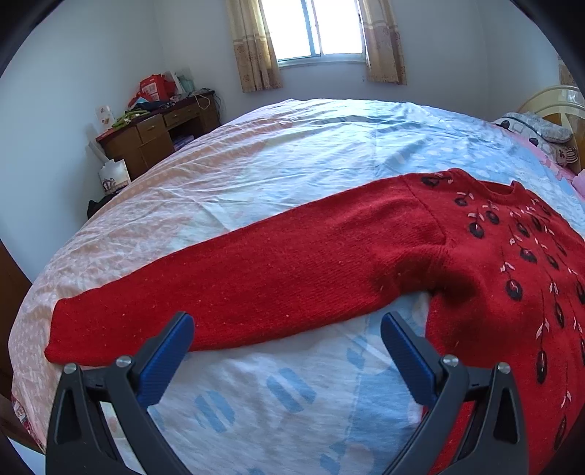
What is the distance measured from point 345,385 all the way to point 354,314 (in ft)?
0.166

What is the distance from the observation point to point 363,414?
98 millimetres

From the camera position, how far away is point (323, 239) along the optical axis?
20.5 cm

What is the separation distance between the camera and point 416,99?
1.403m

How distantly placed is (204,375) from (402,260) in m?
0.167

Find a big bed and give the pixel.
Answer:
(292, 154)

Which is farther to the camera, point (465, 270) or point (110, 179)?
point (110, 179)

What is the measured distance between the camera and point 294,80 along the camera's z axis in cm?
166.1

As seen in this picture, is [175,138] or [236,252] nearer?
[236,252]

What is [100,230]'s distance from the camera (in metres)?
0.291

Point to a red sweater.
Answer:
(493, 263)

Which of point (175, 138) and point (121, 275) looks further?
point (175, 138)

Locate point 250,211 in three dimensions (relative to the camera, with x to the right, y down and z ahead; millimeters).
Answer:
(-42, -45, 265)

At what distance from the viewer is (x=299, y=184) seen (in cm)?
30.0

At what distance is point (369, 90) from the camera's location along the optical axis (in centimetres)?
152.8

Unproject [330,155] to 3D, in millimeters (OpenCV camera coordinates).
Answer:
(79, -166, 367)

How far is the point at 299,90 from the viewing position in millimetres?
1717

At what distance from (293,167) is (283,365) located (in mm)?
303

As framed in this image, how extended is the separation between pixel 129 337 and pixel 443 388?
0.209m
